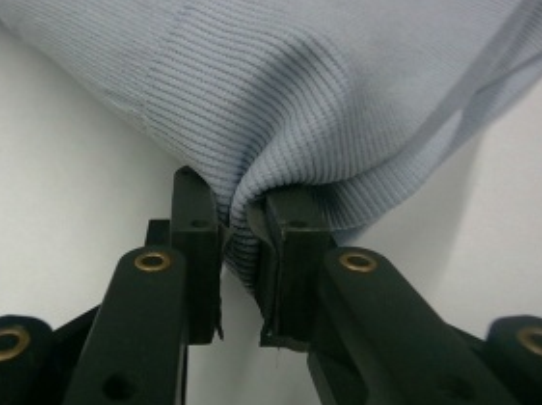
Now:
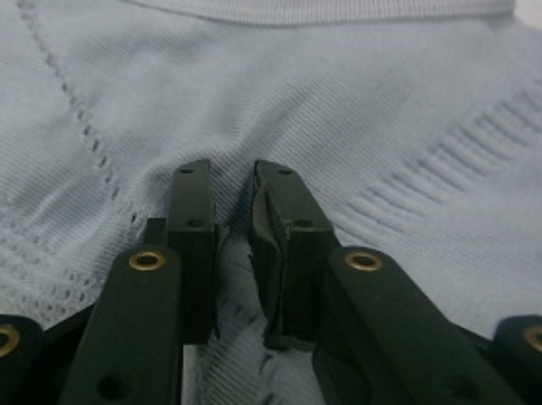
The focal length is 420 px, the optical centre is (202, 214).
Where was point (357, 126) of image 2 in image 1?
out of view
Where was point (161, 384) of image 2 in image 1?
on the gripper
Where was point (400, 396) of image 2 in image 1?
on the gripper
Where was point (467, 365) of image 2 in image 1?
on the gripper
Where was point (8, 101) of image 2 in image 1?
out of view
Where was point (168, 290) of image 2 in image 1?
on the gripper
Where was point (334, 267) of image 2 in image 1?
on the gripper
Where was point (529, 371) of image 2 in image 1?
on the gripper
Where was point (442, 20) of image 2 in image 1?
out of view
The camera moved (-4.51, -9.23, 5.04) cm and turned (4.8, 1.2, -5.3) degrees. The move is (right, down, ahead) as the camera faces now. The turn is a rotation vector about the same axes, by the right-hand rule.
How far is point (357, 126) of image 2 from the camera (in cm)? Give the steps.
Same point in image 1: out of view, so can't triangulate
Depth ~ 10.8 cm
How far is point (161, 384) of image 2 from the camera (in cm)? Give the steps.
Same point in image 1: it moves with the camera, so can't triangulate
Depth ~ 5.1 cm
